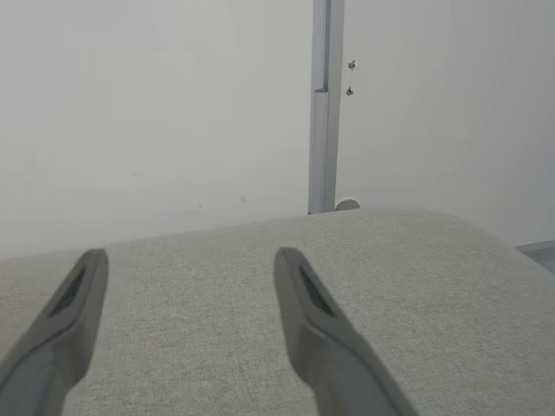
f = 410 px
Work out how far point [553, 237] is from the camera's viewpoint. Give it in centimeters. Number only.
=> 91.3
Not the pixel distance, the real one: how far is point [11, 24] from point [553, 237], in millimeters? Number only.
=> 1000
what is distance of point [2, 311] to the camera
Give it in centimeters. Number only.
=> 30.9
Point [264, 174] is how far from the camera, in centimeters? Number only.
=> 62.5
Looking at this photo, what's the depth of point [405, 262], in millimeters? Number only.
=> 399
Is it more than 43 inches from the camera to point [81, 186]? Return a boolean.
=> false
